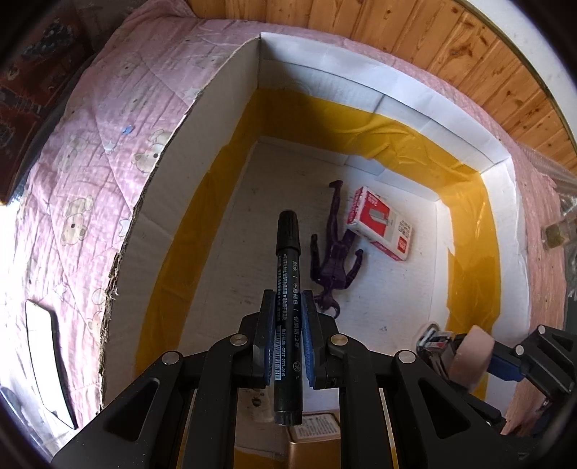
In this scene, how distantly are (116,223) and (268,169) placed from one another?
0.161 metres

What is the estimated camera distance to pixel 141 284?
0.231 feet

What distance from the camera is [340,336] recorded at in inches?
3.17

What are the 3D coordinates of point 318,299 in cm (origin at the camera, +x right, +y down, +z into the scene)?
(2.6, 4.7, 16.9)

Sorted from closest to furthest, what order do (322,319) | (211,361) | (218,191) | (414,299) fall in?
(211,361)
(322,319)
(218,191)
(414,299)

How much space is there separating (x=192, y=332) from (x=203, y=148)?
0.449ft

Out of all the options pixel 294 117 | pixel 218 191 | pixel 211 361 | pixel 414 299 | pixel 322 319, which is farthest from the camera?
pixel 414 299

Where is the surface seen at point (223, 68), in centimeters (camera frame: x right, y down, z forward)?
(-2.9, -8.1, 8.0)

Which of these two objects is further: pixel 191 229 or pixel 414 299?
pixel 414 299

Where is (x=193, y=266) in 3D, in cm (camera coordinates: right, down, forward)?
(-5.6, 1.6, 12.7)

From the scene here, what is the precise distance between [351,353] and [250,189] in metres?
0.158

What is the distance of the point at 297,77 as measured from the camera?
0.402ft

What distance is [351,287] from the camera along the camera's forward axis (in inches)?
7.24

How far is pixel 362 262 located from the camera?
7.47 inches

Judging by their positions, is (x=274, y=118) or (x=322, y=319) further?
(x=274, y=118)

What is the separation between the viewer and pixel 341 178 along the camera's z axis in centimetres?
20.5

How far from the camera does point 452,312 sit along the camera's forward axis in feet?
0.514

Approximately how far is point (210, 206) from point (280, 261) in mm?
54

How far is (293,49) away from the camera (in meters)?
0.101

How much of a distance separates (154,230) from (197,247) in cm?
5.3

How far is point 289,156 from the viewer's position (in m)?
0.201

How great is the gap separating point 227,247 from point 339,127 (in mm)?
136

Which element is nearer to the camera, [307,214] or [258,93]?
[258,93]
